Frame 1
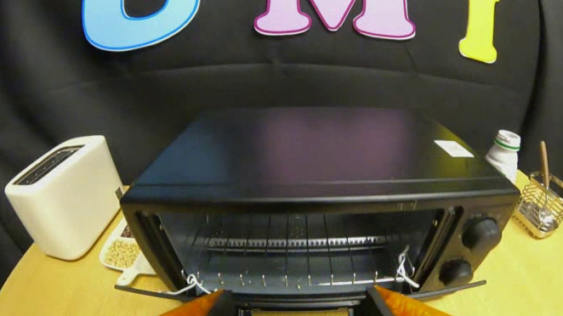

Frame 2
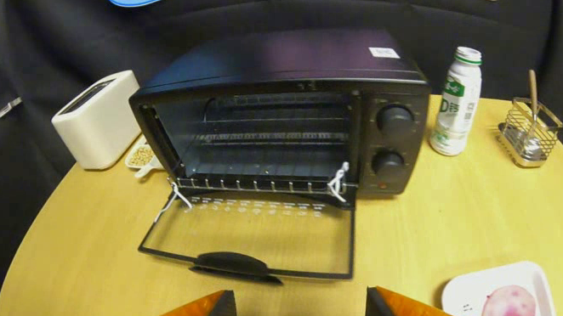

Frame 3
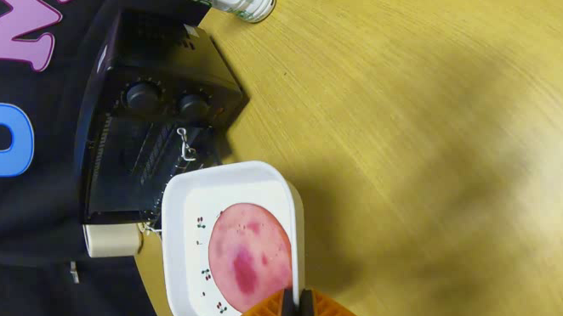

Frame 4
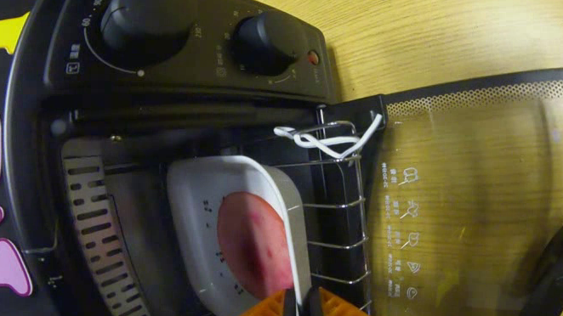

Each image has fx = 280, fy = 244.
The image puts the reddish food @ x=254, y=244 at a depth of 172 millimeters.
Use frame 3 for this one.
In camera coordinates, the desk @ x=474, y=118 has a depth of 186 millimeters.
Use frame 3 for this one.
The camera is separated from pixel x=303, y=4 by 317 millimeters.
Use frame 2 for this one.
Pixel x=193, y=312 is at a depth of 109 millimeters.
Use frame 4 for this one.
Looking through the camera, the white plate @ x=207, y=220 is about 206 millimeters away.
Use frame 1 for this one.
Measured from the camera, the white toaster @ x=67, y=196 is 336 millimeters away.
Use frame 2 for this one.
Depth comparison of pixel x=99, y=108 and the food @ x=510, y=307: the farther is pixel x=99, y=108.
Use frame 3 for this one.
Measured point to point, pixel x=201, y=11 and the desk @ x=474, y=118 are 691 millimeters apart.
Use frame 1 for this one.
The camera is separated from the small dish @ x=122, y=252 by 356 millimeters.
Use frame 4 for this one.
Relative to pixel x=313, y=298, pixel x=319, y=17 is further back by 80 millimeters.
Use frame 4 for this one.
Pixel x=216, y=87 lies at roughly 118 millimeters from the camera.
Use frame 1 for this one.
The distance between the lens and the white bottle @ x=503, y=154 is 297 millimeters.
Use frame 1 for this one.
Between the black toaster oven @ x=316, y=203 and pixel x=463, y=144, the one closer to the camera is the black toaster oven @ x=316, y=203.
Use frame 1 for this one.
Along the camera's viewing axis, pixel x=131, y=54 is 524 millimeters out.
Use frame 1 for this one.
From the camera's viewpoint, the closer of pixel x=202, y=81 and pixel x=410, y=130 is pixel x=410, y=130.
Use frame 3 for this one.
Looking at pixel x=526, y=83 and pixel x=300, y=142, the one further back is pixel x=300, y=142.
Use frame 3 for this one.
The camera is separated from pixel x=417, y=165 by 219 millimeters.
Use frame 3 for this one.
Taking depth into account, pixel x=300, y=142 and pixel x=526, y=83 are 239 millimeters apart.
